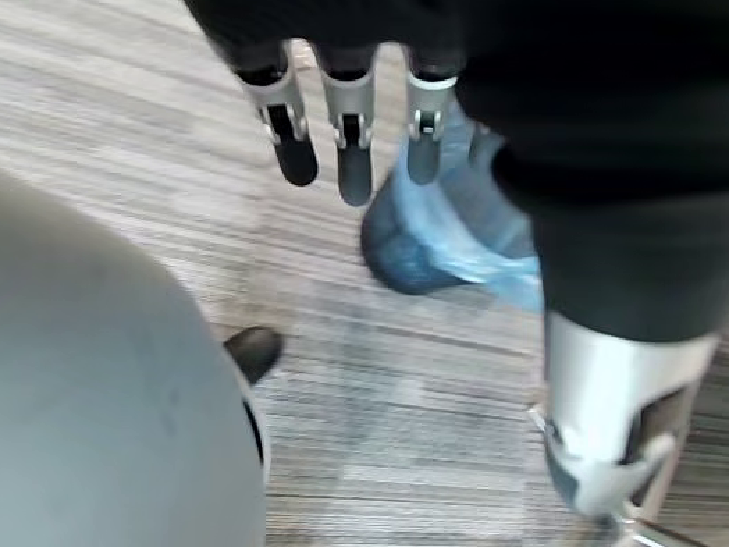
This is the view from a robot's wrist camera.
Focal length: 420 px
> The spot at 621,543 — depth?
Roughly 59.9 centimetres.
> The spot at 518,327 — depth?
Roughly 68.0 centimetres.
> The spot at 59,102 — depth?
Roughly 56.0 centimetres.
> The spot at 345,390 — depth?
Roughly 58.6 centimetres.
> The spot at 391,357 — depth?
Roughly 61.2 centimetres.
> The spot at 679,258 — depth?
Roughly 4.8 centimetres.
